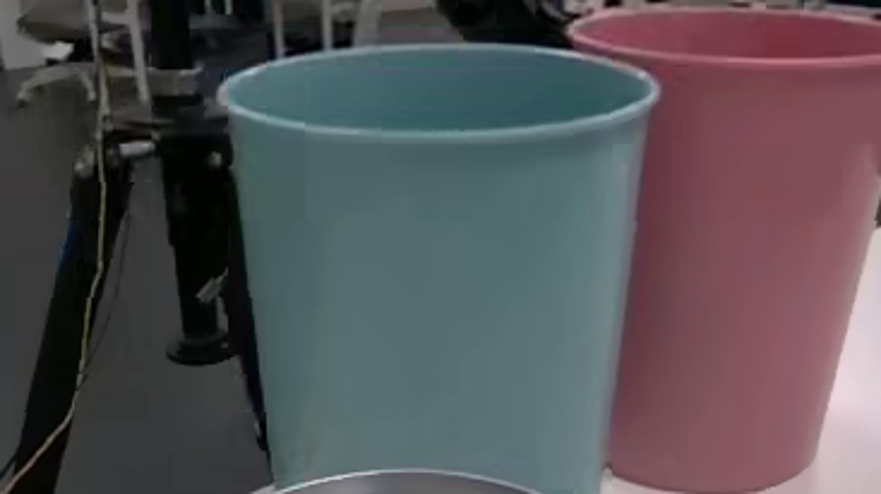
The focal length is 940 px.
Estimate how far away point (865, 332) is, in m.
0.661
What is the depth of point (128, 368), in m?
2.435
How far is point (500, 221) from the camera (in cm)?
30.1
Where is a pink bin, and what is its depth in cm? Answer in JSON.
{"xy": [762, 185], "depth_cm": 40.8}
